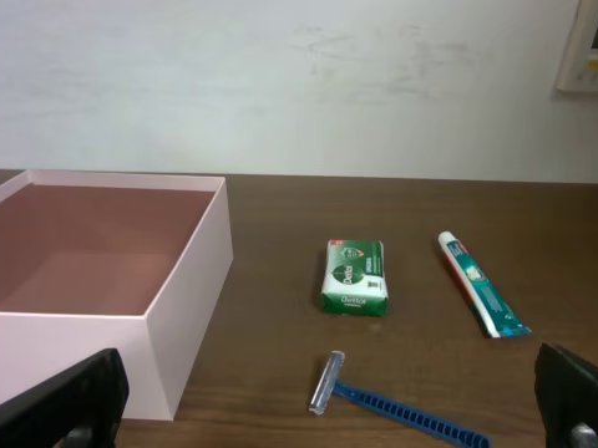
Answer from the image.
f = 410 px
How much should the hand move up or down, in its own frame, to line up with the blue razor? -> 6.1 inches down
Measure the gap from the fingertips to the green soap pack. -> 10.0 inches
sideways offset the toothpaste tube at pixel (502, 324) vs gripper -> 5.9 inches to the right
gripper to the blue razor: go left or go right? -> right
